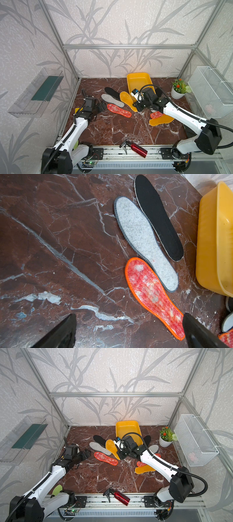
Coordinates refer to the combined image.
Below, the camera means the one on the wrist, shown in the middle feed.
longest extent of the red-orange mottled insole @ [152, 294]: 23.8 centimetres
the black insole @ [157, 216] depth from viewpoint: 28.6 centimetres
